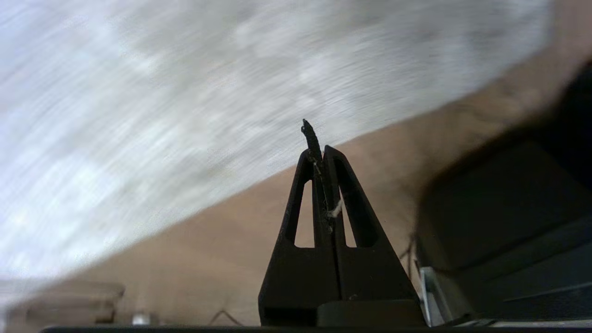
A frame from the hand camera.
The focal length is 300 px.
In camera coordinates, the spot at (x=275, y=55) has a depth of 0.283m.
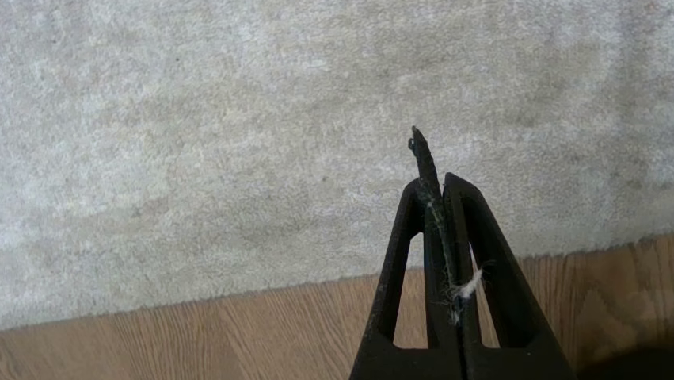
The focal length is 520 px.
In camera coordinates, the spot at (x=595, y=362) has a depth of 0.544m.
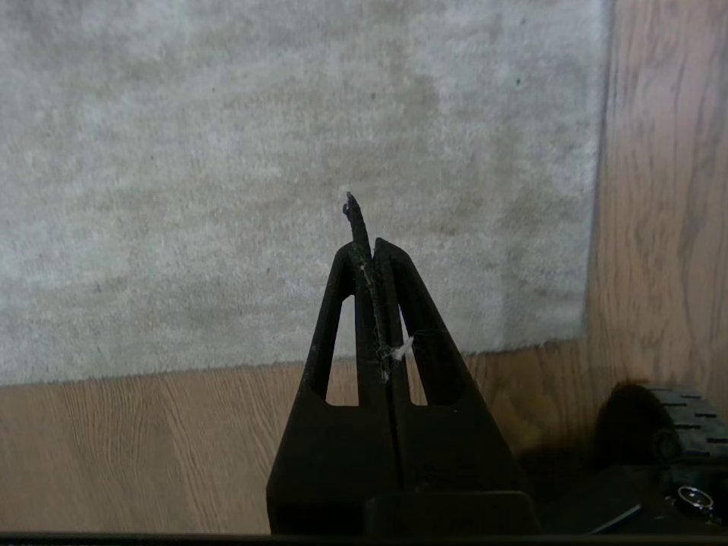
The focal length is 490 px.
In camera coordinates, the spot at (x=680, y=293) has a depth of 0.558m.
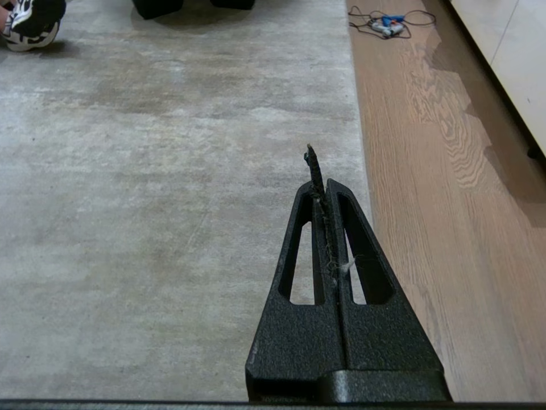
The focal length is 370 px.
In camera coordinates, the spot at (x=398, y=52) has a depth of 1.565m.
